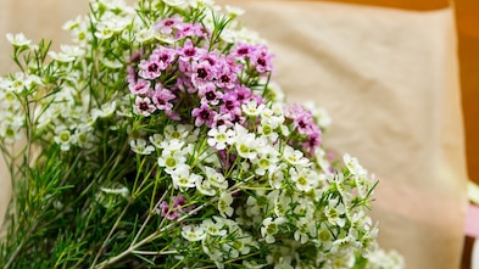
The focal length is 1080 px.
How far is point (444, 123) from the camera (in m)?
0.676
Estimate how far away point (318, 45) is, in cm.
67.8
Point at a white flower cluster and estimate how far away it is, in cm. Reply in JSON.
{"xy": [210, 175], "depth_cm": 46.9}
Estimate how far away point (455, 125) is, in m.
0.676
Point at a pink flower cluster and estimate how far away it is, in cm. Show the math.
Position in the image: (198, 77)
Edges: (128, 77), (268, 76)
Size in the image = √((268 − 128)² + (77 − 76)²) = 140 px
Actual size ≈ 6.4 cm
Distance from the camera = focal length × actual size / size in the image = 1080 × 6.4 / 140 = 49.4 cm
